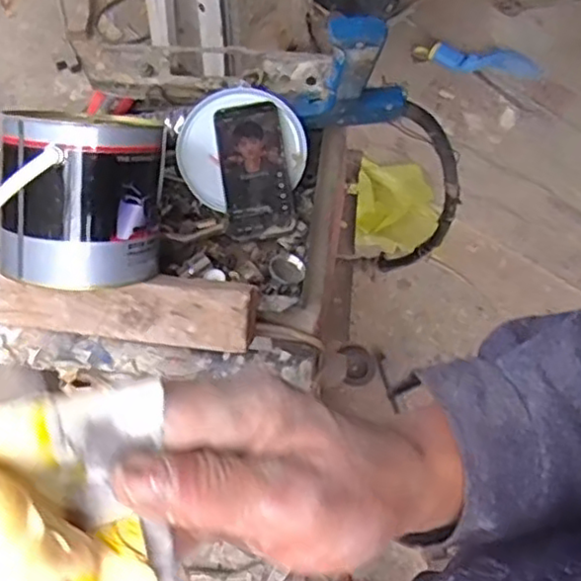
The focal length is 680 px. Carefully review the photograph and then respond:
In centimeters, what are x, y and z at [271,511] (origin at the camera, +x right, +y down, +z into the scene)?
(-0.7, 7.8, 24.8)

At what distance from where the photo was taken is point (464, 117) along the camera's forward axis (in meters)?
1.99

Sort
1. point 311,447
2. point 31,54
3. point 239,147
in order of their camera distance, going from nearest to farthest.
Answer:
point 311,447 < point 239,147 < point 31,54

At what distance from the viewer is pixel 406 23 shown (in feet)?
7.26

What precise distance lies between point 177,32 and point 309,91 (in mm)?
1209

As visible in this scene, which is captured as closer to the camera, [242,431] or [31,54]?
[242,431]

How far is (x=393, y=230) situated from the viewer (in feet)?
5.81

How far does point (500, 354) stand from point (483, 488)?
7.5cm

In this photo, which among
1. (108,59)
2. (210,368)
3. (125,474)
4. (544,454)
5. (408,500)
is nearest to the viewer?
(125,474)

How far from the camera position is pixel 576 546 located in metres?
0.38

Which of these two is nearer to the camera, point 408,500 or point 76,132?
point 408,500

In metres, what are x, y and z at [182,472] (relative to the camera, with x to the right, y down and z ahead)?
(-0.038, 0.064, 0.247)

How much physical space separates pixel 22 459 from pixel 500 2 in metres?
2.40

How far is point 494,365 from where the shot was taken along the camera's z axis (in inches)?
14.01

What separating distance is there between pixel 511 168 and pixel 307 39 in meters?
0.76

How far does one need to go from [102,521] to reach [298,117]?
2.093 feet

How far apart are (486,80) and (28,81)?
1438mm

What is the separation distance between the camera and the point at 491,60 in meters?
2.09

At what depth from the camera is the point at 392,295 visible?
5.648 ft

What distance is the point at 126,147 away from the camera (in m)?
0.63

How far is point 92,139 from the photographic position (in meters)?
0.61

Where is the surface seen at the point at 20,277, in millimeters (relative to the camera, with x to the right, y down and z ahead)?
(-255, -14, 639)

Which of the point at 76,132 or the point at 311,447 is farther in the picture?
the point at 76,132
